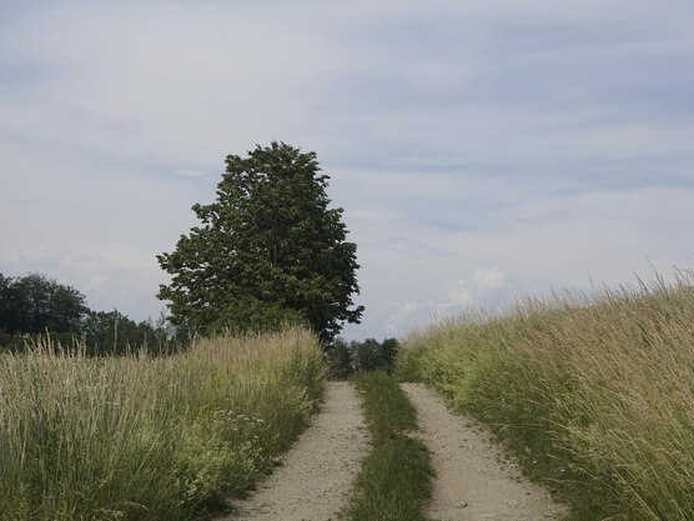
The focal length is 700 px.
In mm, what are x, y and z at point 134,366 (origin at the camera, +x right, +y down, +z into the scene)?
(-2509, 1251, 8250)

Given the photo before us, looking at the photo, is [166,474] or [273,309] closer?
[166,474]

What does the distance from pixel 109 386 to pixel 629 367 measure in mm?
5094

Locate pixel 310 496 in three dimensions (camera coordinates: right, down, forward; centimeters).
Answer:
(-43, 273, 806)

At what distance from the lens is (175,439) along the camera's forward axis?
24.2ft

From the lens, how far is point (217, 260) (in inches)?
1300

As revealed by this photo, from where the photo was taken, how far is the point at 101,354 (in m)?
11.5

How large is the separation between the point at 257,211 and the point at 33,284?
11.2 m

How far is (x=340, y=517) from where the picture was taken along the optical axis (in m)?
6.97

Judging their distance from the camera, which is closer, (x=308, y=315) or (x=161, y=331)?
(x=161, y=331)

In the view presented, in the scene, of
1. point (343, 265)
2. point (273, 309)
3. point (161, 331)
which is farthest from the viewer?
point (343, 265)

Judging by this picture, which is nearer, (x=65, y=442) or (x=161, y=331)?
(x=65, y=442)

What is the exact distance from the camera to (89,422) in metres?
6.23

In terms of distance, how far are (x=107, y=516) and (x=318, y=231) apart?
29.7 metres

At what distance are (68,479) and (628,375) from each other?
16.7 ft

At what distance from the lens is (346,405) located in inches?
654

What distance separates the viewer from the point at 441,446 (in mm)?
10920

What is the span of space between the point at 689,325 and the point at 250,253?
27.9 meters

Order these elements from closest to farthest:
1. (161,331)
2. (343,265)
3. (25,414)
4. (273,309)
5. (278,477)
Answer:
(25,414), (278,477), (161,331), (273,309), (343,265)

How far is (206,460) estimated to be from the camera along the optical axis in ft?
25.3

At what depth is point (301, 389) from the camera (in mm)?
15294

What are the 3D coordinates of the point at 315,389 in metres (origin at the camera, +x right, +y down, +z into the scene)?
(-0.82, 3.30, 17.89)

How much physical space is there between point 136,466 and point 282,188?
28.6m
